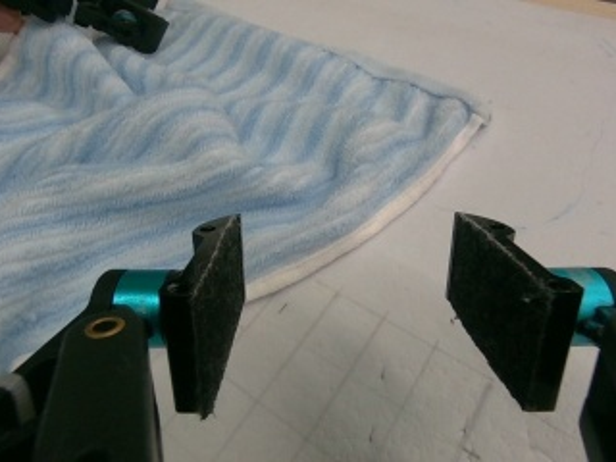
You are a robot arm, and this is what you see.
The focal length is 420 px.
What's the range from the camera to the white hem at pixel (359,239) (inches)? Return JSON.
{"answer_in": 6.8}
does point (139,154) sit closer to the lens than point (382,308) does
Return JSON.
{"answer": false}
Tell me which of point (301,414) and point (355,222) sits nearer to the lens. Return JSON.
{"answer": "point (301,414)"}
How far does the camera sit from point (14,76) (inches)? Return JSON.
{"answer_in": 9.8}
distance from camera to point (228,68) (inches)? Return JSON.
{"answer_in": 10.2}
